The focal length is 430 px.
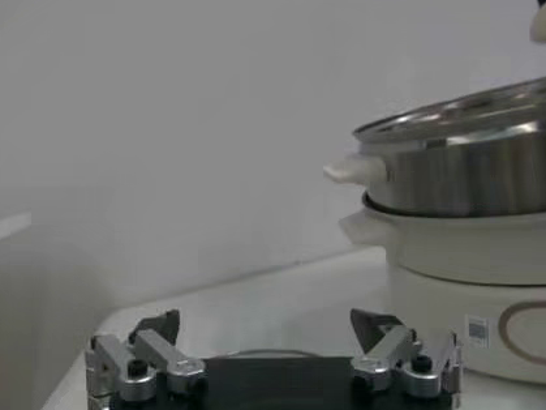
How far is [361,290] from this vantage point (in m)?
0.591

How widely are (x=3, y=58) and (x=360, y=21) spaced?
22.72 inches

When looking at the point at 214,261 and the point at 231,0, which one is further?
the point at 214,261

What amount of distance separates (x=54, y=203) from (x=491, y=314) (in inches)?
26.25

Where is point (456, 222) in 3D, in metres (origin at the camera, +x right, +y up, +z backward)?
(0.136, -0.013, -0.328)

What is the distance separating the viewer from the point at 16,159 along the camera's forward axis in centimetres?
69.4

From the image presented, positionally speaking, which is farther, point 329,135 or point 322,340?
point 329,135

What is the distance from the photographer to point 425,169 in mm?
341

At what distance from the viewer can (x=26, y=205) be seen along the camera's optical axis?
2.325 ft

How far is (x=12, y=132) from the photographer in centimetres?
68.6

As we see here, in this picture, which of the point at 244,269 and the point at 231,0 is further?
the point at 244,269

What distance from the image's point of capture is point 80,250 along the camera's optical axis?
2.390 ft

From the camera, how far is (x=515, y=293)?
323 millimetres

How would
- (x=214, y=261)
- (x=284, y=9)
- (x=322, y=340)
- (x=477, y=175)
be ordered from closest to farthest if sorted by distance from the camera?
(x=477, y=175), (x=322, y=340), (x=284, y=9), (x=214, y=261)

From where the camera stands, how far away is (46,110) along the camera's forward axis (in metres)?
0.684

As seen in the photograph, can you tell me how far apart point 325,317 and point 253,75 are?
1.302 ft

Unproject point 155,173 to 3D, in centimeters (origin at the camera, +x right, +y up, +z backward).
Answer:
(-19.9, 5.3, -71.4)

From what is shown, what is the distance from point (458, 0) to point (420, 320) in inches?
21.36

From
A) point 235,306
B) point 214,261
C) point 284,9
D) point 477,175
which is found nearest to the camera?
point 477,175

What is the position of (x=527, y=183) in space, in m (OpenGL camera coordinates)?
(0.169, 0.014, -0.297)

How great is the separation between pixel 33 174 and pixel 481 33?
770mm

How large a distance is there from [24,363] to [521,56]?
1.017m

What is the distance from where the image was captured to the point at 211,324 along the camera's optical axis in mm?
592
